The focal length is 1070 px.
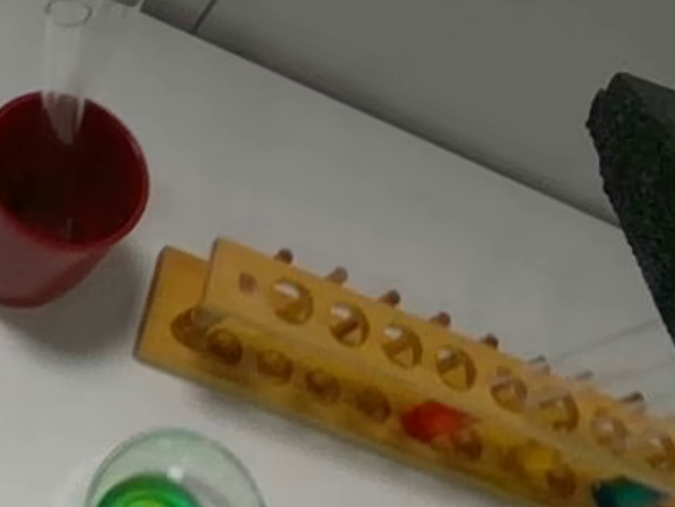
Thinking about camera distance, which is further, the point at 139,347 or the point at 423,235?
the point at 423,235

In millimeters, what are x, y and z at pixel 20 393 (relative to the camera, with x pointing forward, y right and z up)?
(518, -157, -71)

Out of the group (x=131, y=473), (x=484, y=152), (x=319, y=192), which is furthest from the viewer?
(x=484, y=152)

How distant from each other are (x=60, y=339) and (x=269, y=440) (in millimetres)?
122

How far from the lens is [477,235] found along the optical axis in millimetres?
712

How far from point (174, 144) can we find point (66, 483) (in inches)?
8.30

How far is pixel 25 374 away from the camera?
52.3 cm

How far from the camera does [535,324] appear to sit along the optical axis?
70.1 centimetres

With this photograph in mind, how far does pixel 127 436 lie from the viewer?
537mm

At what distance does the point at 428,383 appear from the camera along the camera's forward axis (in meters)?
0.53

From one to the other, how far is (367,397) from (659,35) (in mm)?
255

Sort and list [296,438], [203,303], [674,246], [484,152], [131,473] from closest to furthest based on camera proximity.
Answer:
[674,246] < [203,303] < [131,473] < [296,438] < [484,152]

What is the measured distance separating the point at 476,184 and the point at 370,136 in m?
0.08

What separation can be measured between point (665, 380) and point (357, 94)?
26.0 centimetres

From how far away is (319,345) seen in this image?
1.666 ft

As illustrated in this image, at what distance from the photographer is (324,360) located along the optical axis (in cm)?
51.5

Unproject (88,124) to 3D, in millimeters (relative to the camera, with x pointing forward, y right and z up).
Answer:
(499, -119, 61)

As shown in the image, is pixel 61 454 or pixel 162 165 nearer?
pixel 61 454

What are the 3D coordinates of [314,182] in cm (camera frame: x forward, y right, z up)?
(66.3, -1.6, 4.4)

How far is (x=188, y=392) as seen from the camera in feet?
1.85

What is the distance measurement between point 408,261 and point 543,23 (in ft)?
0.52

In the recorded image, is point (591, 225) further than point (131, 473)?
Yes

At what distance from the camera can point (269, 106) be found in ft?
2.21
